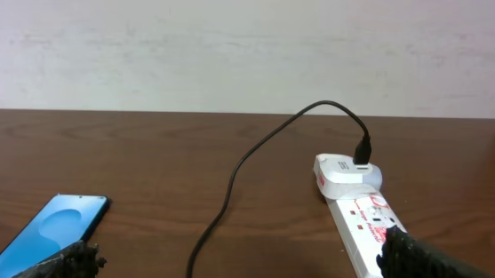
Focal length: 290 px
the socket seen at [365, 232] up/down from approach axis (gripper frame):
12cm down
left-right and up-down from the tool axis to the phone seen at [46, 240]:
20cm left, 14cm down
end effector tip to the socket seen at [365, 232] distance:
25cm
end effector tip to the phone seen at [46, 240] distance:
29cm
